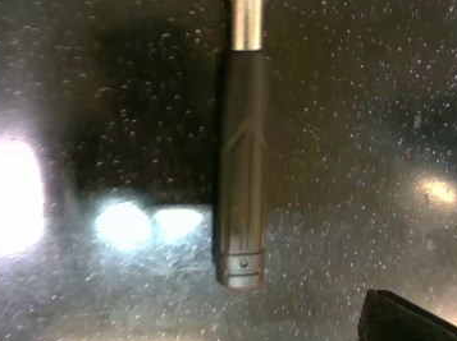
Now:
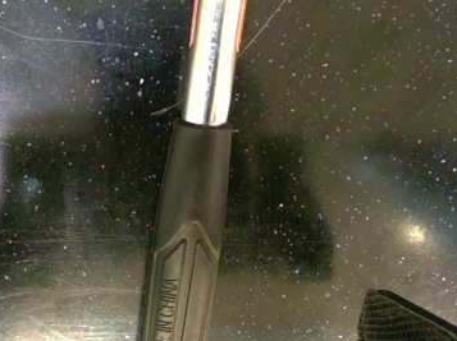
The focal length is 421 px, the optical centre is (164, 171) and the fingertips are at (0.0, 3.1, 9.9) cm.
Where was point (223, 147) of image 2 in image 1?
[262, 68]
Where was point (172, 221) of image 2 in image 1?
[234, 123]
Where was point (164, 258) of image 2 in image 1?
[231, 151]
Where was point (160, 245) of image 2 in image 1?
[227, 142]
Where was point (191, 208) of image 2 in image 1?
[245, 111]
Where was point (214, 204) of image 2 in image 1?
[260, 108]
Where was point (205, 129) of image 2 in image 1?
[248, 54]
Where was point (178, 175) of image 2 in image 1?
[234, 90]
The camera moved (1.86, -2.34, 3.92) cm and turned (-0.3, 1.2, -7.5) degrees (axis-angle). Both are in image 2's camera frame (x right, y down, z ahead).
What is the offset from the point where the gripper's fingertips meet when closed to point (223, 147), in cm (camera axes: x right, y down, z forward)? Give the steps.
Same point in image 1: (262, 68)
Lens distortion: small
Corrected for the turn = (262, 68) rotated by (0.3, -1.2, 7.5) degrees = (266, 79)
Parallax in y = 79 - 147 = -68 px
Pixels from centre = 79 - 171 = -92 px
Depth = (focal length * move down - pixels from centre * move ahead) / parallax = (421 * (-2.34) - (-92) * 3.92) / (-68) = (-985.14 - (-360.64)) / (-68) = -624.5 / (-68) = 9.2 cm
Right of the camera = (x - centre x) * depth / focal length = (223 - 164) * 9.2 / 421 = 1.3 cm
Down from the camera = (y - centre y) * depth / focal length = (147 - 171) * 9.2 / 421 = -0.5 cm
Offset = (right, down, depth) - fingertips = (1.3, -0.5, 9.2) - (0.0, 3.1, 9.9) = (1.3, -3.6, -0.7) cm
Is that point where the fingertips would close? no
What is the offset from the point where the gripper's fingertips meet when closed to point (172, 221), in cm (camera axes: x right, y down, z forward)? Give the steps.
Same point in image 1: (234, 123)
Lens distortion: small
Corrected for the turn = (234, 123) rotated by (0.3, -1.2, 7.5) degrees = (231, 130)
Parallax in y = 130 - 221 = -91 px
Pixels from centre = 130 - 171 = -41 px
Depth = (focal length * move down - pixels from centre * move ahead) / parallax = (421 * (-2.34) - (-41) * 3.92) / (-91) = (-985.14 - (-160.72)) / (-91) = -824.42 / (-91) = 9.1 cm
Right of the camera = (x - centre x) * depth / focal length = (172 - 164) * 9.1 / 421 = 0.2 cm
Down from the camera = (y - centre y) * depth / focal length = (221 - 171) * 9.1 / 421 = 1.1 cm
Offset = (right, down, depth) - fingertips = (0.2, 1.1, 9.1) - (0.0, 3.1, 9.9) = (0.2, -2.0, -0.8) cm
Is that point where the fingertips would close? no
